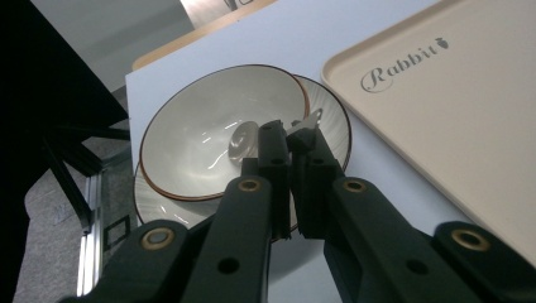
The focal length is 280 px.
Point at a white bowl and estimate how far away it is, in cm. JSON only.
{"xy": [248, 92], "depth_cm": 22.0}
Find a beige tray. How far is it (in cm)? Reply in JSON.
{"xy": [448, 105], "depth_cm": 22.6}
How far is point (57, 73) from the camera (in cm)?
109.8
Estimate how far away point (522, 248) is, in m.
0.153
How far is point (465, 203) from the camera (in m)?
0.172
